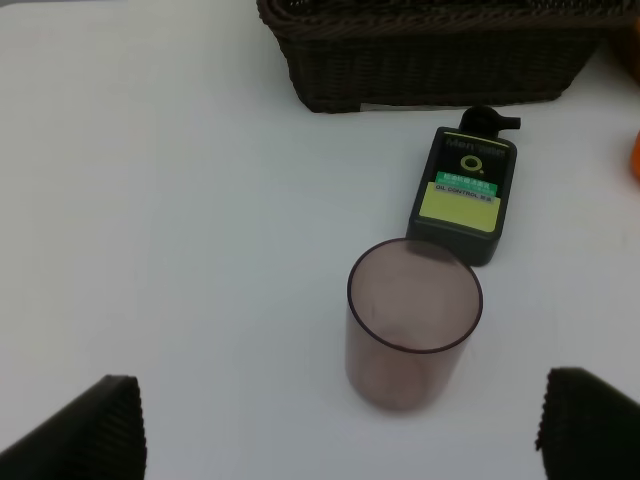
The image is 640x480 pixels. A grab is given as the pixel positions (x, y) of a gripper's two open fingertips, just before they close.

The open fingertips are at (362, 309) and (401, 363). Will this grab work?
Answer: No

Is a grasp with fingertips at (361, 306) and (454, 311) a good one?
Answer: No

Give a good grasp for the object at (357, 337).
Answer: [[328, 295], [491, 342]]

